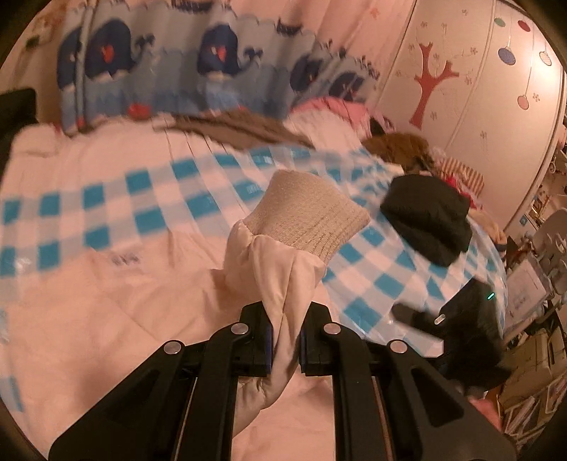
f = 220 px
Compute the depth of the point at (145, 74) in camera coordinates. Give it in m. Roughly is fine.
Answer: 0.47
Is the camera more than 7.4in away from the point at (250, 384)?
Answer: no
